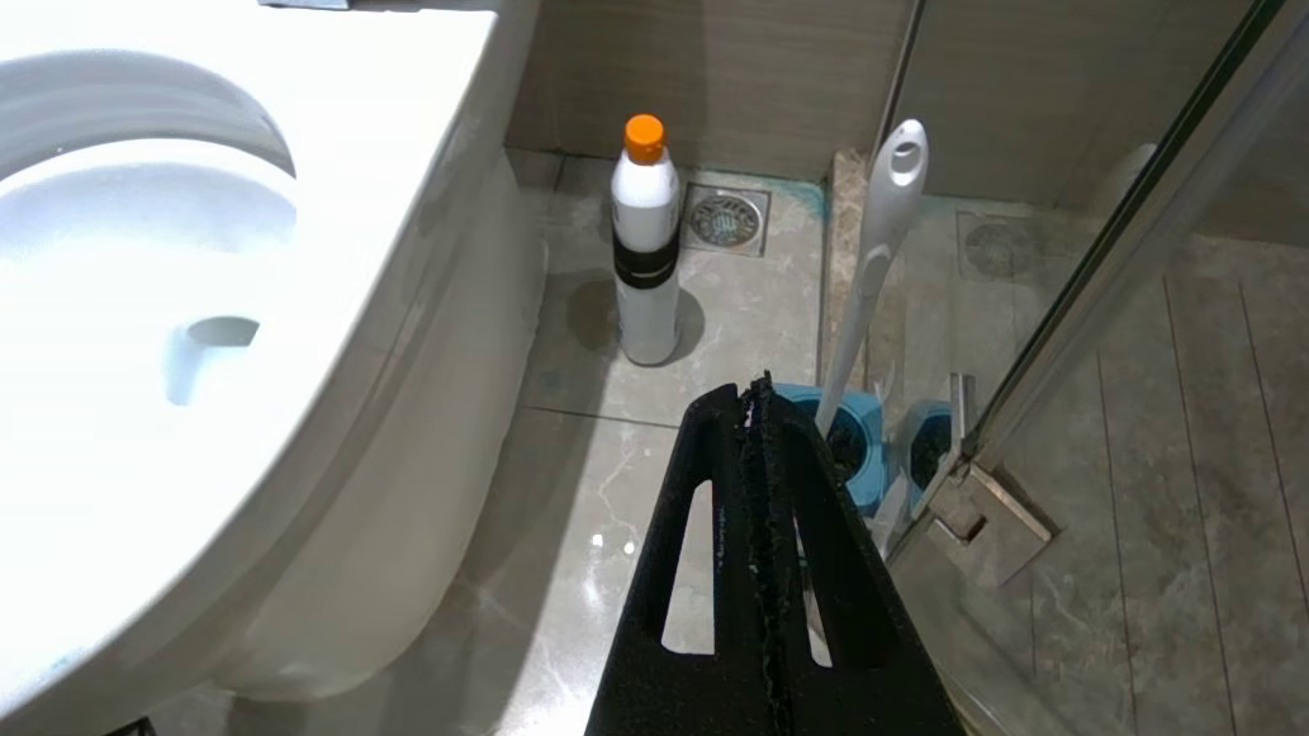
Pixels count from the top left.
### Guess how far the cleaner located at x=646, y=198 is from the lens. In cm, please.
approximately 65.3 cm

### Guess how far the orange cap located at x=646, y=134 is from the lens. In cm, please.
approximately 63.1 cm

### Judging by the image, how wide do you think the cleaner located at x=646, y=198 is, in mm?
approximately 54 mm

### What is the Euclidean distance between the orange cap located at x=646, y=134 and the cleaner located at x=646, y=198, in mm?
approximately 47 mm

